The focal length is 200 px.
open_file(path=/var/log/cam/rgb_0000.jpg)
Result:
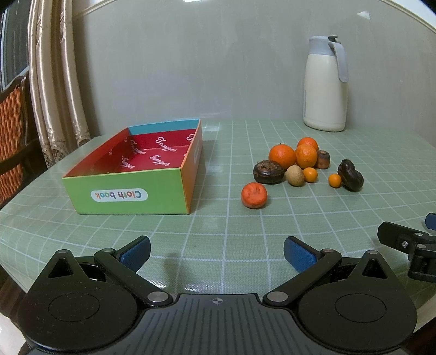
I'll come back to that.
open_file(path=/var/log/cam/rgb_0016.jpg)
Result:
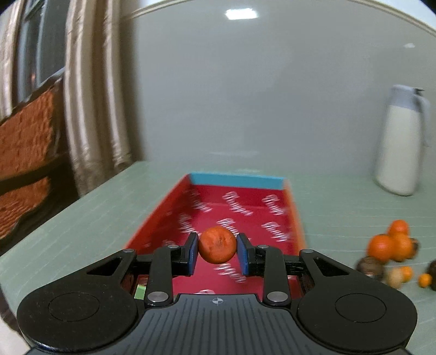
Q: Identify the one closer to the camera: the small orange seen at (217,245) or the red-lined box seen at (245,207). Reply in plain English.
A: The small orange is closer to the camera.
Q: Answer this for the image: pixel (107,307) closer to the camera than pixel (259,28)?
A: yes
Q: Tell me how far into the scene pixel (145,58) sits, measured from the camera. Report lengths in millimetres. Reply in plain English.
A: The camera is 529 mm from pixel (145,58).
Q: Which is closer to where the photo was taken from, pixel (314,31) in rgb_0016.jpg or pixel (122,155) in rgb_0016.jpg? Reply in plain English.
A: I'd say pixel (314,31) in rgb_0016.jpg.
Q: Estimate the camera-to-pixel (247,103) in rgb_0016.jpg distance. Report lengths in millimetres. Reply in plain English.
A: Roughly 506 mm from the viewpoint.
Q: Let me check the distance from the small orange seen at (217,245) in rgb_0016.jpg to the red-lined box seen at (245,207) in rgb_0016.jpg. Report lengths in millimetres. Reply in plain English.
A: Just about 220 mm.
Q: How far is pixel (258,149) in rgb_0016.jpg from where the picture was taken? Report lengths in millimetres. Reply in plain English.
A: 548 mm, roughly.
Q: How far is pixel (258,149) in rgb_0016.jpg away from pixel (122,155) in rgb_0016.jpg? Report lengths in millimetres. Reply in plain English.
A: Just about 426 mm.
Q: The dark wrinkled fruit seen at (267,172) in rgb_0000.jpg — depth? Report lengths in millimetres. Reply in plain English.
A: Its depth is about 263 mm.
